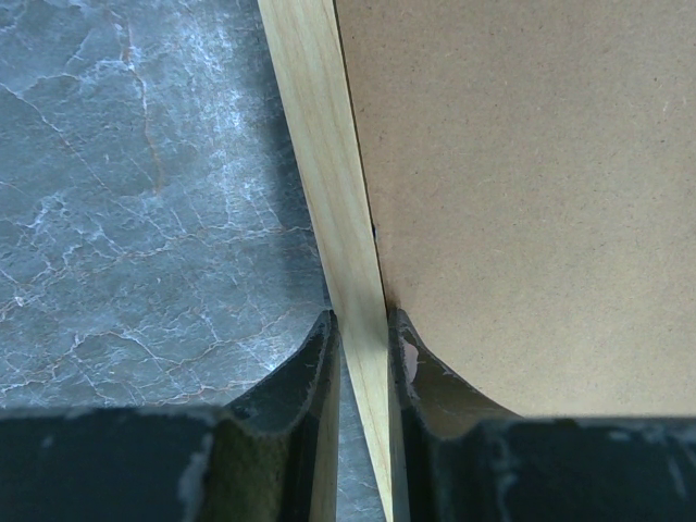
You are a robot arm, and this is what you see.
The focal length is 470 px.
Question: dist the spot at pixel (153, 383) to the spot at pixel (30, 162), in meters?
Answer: about 0.082 m

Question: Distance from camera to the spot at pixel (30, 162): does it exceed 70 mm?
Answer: yes

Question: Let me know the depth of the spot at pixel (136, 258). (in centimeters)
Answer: about 14.2 cm

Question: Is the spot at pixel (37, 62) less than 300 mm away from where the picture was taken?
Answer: yes

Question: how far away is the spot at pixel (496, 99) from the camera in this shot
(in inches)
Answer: about 4.6 in

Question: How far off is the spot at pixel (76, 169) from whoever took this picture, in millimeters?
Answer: about 127 mm

